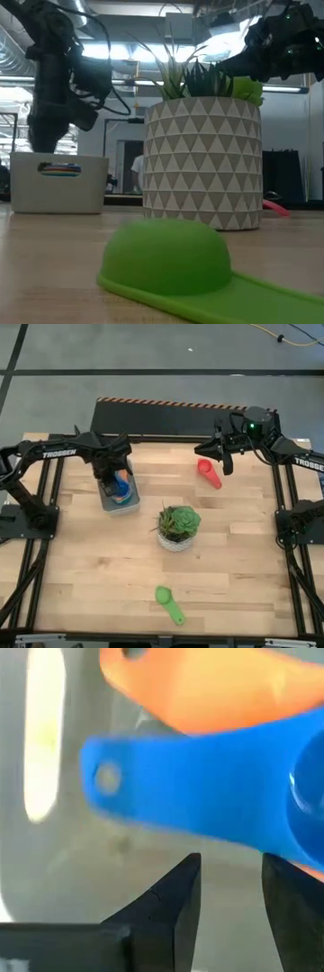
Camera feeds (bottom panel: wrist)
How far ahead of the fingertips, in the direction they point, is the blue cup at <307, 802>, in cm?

2.5 centimetres

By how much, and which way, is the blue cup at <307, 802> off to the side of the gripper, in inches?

right 1.4 inches

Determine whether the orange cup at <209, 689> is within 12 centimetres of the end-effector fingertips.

yes

